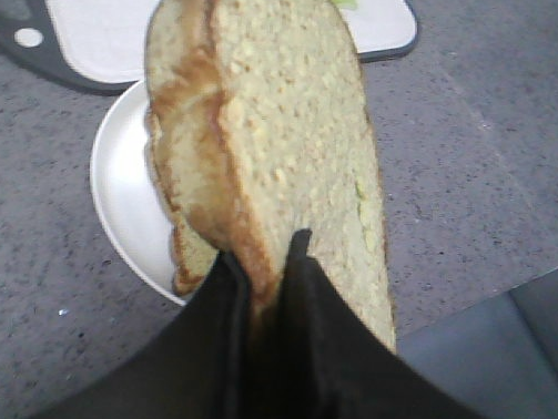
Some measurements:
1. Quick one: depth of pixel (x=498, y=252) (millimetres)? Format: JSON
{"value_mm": 398}
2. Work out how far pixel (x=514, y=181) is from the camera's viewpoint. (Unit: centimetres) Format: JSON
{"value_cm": 43.5}
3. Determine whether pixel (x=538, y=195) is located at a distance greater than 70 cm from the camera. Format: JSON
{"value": false}
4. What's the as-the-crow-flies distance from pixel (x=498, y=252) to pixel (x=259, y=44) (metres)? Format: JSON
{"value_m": 0.327}
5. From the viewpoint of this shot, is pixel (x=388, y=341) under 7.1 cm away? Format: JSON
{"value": false}
